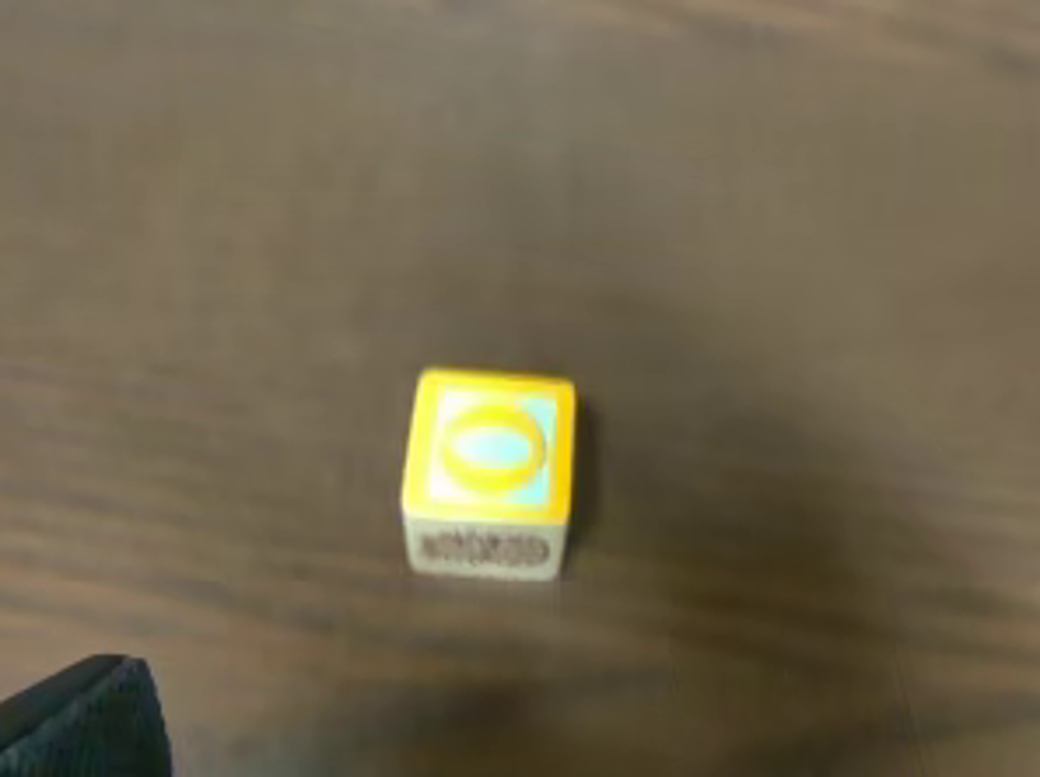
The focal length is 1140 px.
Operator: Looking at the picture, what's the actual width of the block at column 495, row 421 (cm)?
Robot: 2.9 cm.
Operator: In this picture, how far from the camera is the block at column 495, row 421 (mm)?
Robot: 214 mm.
